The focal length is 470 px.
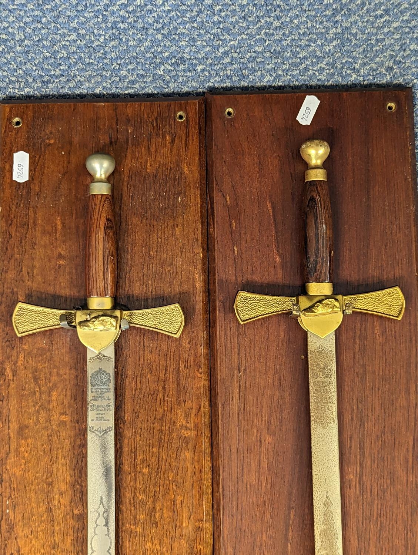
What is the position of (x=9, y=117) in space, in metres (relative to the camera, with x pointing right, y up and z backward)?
(-0.31, 0.25, -0.73)

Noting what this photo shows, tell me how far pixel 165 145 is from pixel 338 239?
0.98 ft

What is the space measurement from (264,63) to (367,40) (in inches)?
6.1

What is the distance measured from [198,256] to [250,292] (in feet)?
0.32

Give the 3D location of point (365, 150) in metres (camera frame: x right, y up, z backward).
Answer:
(0.24, 0.19, -0.72)

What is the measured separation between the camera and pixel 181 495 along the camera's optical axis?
0.69m

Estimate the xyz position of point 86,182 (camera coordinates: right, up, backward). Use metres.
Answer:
(-0.19, 0.15, -0.73)

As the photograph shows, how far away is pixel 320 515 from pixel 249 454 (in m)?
0.12

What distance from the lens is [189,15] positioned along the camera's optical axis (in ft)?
2.29

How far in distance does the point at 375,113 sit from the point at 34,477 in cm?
74

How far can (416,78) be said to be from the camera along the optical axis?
2.40 ft

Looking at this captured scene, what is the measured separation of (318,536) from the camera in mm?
646

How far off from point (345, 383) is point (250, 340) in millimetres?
151

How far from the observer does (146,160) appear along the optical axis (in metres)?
0.72

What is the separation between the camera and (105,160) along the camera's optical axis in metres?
0.68

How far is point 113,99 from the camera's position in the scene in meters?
0.73

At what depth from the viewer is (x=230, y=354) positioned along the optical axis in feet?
2.27

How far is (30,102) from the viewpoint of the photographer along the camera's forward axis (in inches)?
28.8
